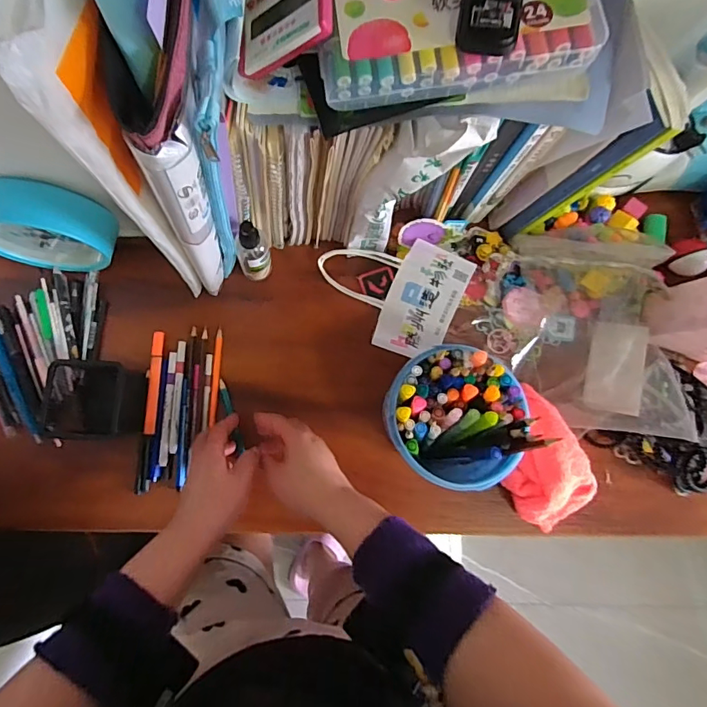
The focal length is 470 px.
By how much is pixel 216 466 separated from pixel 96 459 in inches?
8.57

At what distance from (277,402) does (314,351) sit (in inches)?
2.97

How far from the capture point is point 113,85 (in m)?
0.23

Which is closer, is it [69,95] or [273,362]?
[69,95]

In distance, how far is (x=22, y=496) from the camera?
1.779 ft

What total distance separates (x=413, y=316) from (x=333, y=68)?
1.003ft

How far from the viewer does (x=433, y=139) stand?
342mm

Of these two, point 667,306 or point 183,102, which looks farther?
point 667,306

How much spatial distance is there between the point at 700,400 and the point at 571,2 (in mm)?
482

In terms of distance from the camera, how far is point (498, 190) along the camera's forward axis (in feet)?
1.77

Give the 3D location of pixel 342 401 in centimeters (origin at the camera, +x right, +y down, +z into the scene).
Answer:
(-1.6, 5.5, 58.5)

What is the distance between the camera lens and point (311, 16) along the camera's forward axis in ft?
0.97

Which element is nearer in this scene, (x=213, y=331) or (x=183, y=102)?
(x=183, y=102)

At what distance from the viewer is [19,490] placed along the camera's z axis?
541mm

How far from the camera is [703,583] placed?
1893mm

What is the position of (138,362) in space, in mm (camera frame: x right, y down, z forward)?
(-267, 11, 563)

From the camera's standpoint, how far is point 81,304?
22.20 inches

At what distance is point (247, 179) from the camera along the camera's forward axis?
41.1 cm

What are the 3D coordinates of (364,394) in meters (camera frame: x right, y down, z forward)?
(0.009, 0.047, 0.590)

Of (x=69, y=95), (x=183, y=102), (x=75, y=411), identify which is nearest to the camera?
(x=69, y=95)

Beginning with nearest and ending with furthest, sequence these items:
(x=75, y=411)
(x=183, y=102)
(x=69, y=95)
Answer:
(x=69, y=95), (x=183, y=102), (x=75, y=411)

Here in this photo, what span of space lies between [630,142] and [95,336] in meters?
0.60

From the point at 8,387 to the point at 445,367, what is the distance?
508 millimetres
